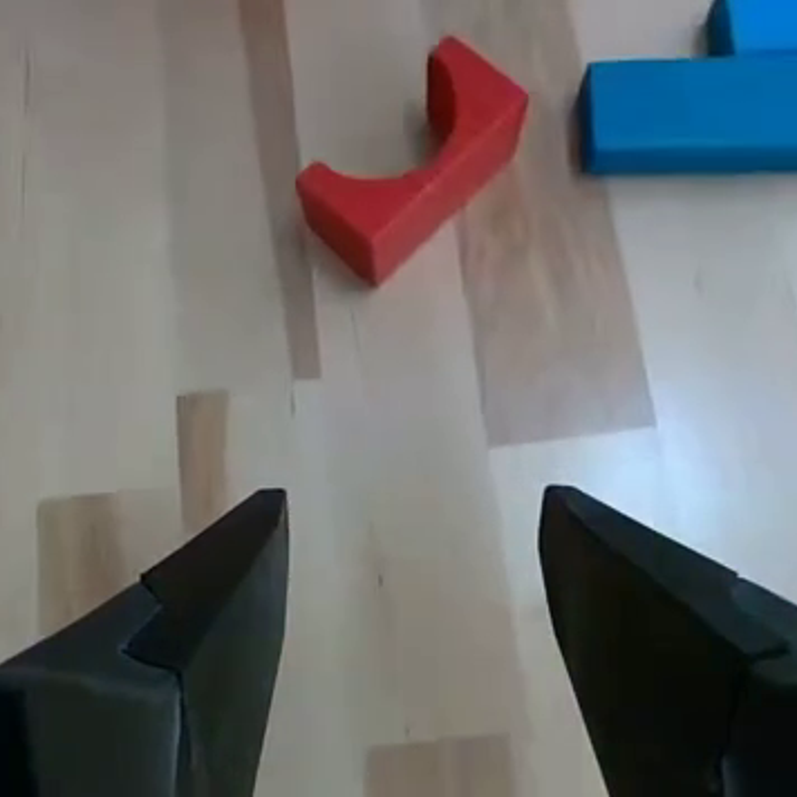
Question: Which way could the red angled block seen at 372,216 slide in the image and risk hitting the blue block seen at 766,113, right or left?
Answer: right

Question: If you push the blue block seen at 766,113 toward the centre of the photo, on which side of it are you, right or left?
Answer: right

